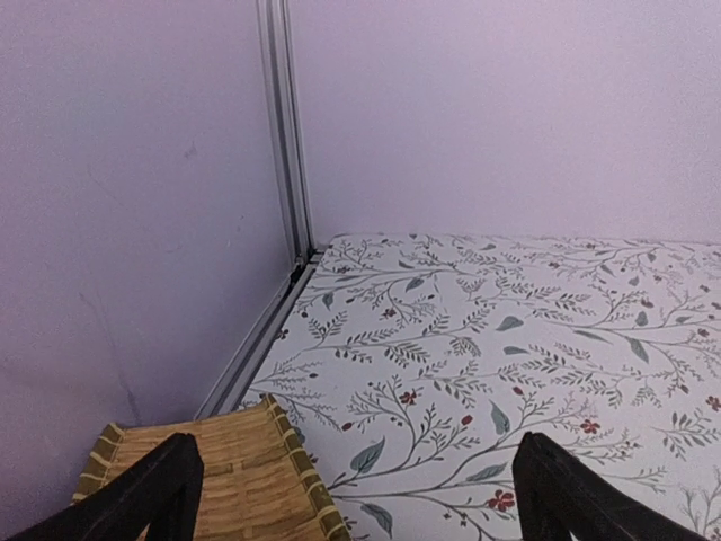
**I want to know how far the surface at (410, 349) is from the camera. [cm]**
Roughly 32.4 centimeters from the viewpoint.

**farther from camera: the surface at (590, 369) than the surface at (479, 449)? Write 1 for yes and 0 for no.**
1

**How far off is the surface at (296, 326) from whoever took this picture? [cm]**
Its depth is about 36.8 centimeters.

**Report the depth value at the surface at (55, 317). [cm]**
The surface at (55, 317) sits about 18.2 centimeters away.

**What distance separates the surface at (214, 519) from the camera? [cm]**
Maybe 17.2 centimeters.

